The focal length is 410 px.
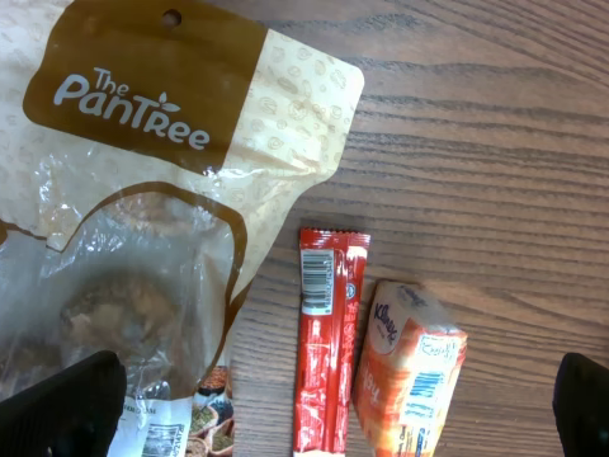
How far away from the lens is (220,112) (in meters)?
0.158

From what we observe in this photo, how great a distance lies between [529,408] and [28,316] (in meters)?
0.281

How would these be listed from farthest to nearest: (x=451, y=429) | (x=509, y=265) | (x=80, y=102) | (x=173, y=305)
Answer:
(x=451, y=429)
(x=509, y=265)
(x=173, y=305)
(x=80, y=102)

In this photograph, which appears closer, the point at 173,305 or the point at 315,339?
the point at 173,305

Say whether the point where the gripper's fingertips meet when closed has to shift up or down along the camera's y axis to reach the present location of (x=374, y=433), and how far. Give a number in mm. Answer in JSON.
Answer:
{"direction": "down", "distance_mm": 59}

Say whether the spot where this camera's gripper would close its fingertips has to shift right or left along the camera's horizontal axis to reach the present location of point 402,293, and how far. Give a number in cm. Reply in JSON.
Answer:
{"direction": "right", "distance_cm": 4.3}

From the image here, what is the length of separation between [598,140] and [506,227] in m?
0.069

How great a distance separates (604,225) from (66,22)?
0.915ft

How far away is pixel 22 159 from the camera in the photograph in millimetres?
151

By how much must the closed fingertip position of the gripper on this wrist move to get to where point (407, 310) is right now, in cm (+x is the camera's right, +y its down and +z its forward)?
(4.1, 0.3, 8.8)

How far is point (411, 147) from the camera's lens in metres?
0.198

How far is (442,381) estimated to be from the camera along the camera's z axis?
17.1cm

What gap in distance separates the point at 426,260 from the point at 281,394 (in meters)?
0.106

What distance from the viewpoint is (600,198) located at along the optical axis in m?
0.221

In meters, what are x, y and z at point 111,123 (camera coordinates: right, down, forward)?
(-0.068, -0.037, 0.150)

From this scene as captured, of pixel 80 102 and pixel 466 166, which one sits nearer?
pixel 80 102

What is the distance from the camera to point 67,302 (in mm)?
173

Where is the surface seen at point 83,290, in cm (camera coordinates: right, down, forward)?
(-9.0, 2.5, 17.4)

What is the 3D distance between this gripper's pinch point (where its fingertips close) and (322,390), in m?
0.129

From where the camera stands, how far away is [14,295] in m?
0.175

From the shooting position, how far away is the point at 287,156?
165 mm

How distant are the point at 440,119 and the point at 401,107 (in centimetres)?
2.1

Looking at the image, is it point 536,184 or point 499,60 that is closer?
point 499,60

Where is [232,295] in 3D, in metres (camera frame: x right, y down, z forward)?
(-0.034, 0.032, 0.199)

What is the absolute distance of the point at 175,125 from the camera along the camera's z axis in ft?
0.507

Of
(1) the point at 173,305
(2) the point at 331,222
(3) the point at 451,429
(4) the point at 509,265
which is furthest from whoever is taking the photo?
(3) the point at 451,429

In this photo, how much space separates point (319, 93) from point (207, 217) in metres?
0.067
